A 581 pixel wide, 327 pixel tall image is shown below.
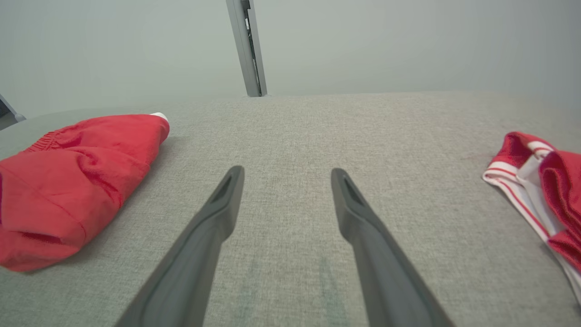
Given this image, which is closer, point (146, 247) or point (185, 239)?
point (185, 239)

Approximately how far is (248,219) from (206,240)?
0.11m

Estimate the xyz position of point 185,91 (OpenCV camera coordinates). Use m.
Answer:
(-0.327, -0.221, 0.698)

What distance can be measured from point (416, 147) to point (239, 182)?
204mm

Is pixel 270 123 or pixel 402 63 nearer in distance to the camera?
pixel 270 123

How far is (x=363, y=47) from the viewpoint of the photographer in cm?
56.9

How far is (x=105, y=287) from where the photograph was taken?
150 mm

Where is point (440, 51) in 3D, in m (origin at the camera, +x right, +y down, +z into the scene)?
(0.376, -0.275, 0.546)

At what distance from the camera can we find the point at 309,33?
0.57 meters

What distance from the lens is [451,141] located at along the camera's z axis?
0.24 metres

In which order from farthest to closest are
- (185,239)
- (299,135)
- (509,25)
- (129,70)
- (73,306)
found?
(129,70) → (509,25) → (299,135) → (73,306) → (185,239)

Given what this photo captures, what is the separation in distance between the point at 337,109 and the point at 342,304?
248mm

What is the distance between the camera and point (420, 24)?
52.0 centimetres

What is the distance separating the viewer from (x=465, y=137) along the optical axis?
24.1 cm

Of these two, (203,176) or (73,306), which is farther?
(203,176)

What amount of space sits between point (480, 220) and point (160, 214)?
10.10 inches

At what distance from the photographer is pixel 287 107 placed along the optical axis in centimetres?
34.2

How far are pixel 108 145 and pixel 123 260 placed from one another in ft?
0.38

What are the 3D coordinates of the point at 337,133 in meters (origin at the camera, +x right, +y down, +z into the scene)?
(0.056, -0.033, 0.263)

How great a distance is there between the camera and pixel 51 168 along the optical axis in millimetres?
168

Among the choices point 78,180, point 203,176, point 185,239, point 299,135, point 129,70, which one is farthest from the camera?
point 129,70

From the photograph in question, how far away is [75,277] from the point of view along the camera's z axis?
155 millimetres

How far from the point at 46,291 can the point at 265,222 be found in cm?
16.5
